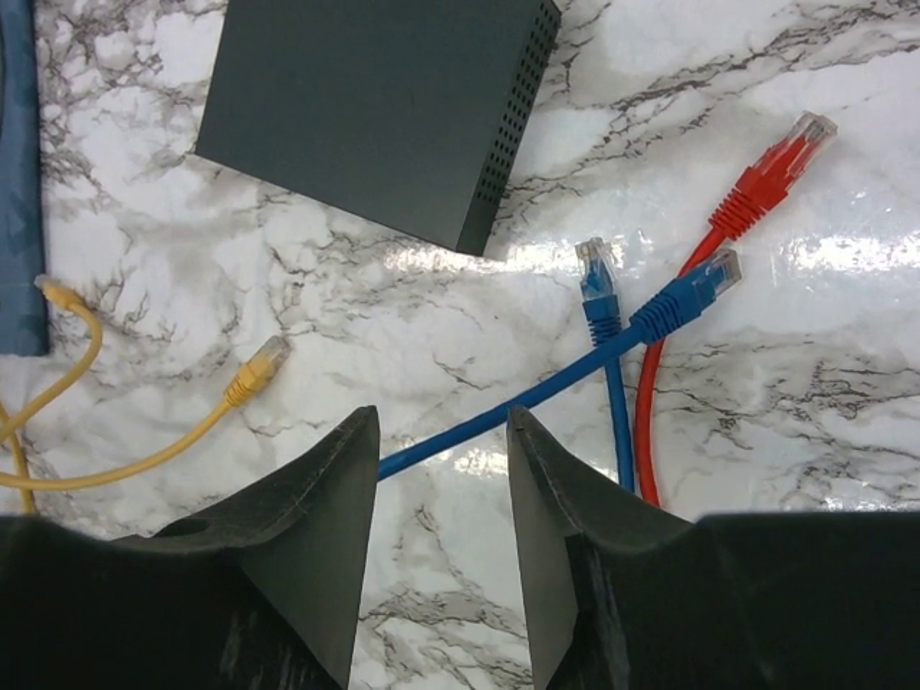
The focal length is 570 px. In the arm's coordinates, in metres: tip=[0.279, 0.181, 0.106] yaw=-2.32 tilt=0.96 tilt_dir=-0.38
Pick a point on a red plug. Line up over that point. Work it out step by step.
Red plug: at (765, 183)
Spot straight below the gripper: (541, 397)
Offset right in the image ≈ 0.078 m
Offset up in the image ≈ 0.071 m
Image right, in the arm's axes = (cos(yaw), sin(yaw)) = (cos(-2.32), sin(-2.32)) = (-0.681, -0.732)
Image up, in the arm's axes = (-sin(yaw), cos(yaw)) = (0.732, -0.681)
Move = offset right · image right + offset up · image up = 0.078 · (-0.681, -0.732) + 0.071 · (0.732, -0.681) = (-0.001, -0.105) m
New position = tip + move = (0.279, 0.181) + (-0.001, -0.105) = (0.278, 0.076) m
Distance to move = √((-0.001)² + (-0.105)²) = 0.105 m
Lined up already (within 0.02 m)? 0.105 ≥ 0.02, so no
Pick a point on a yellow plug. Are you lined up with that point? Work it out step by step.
Yellow plug: at (263, 365)
Spot straight below the gripper: (541, 397)
Offset right in the image ≈ -0.150 m
Offset up in the image ≈ 0.012 m
Image right, in the arm's axes = (cos(yaw), sin(yaw)) = (cos(-2.32), sin(-2.32)) = (-0.681, -0.732)
Image up, in the arm's axes = (-sin(yaw), cos(yaw)) = (0.732, -0.681)
Move = offset right · image right + offset up · image up = -0.150 · (-0.681, -0.732) + 0.012 · (0.732, -0.681) = (0.111, 0.102) m
New position = tip + move = (0.279, 0.181) + (0.111, 0.102) = (0.390, 0.283) m
Distance to move = √(0.111² + 0.102²) = 0.151 m
Lined up (within 0.02 m)? 0.151 ≥ 0.02, so no
